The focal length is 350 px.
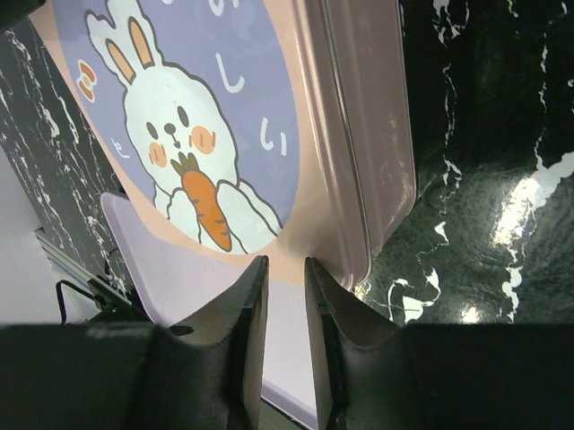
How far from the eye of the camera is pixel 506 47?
0.433 ft

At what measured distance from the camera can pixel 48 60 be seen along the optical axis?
1.129 feet

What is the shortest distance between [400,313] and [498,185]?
107mm

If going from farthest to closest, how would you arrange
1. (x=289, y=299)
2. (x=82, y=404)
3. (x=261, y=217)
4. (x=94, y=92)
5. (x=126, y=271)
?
(x=126, y=271), (x=289, y=299), (x=94, y=92), (x=261, y=217), (x=82, y=404)

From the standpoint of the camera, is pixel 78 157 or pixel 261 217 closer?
pixel 261 217

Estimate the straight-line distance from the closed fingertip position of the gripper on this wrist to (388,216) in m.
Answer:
0.050

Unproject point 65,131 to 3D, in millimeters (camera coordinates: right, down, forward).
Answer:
(-260, -101, 400)

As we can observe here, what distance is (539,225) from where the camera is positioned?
15.5 cm

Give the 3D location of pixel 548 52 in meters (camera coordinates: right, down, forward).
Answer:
(0.093, -0.060, 0.126)

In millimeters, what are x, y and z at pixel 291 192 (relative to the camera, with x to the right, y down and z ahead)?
(1, -10, 136)

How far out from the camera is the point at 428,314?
0.216 m

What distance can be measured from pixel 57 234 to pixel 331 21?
68.1 cm

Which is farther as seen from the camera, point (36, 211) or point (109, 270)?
point (36, 211)

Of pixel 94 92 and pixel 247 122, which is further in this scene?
pixel 94 92

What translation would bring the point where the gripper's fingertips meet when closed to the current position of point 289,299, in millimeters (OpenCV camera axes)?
(1, 48, 142)

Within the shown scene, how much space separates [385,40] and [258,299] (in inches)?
4.33

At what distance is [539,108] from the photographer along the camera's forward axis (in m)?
0.135

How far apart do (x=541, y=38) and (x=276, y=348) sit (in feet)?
1.017

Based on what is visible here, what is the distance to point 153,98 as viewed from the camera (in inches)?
6.56

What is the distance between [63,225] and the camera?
1.900ft

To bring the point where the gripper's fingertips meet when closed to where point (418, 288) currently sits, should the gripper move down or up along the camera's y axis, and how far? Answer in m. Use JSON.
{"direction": "down", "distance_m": 0.023}

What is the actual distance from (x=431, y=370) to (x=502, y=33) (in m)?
0.145

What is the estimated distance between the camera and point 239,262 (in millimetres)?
191

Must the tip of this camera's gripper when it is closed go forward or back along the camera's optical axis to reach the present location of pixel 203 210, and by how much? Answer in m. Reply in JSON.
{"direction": "forward", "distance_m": 0.039}

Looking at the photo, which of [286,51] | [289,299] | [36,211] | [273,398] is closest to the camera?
[286,51]

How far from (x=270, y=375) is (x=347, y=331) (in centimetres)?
34.6

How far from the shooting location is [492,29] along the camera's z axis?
132mm
